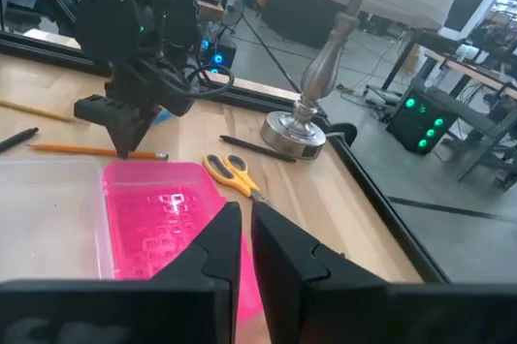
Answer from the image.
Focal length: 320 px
the orange pencil at (57, 148) lateral side relative to the gripper	left
approach-axis distance from fingertips to the orange pencil at (57, 148)	309 millimeters
camera depth of the scissors	489 millimeters
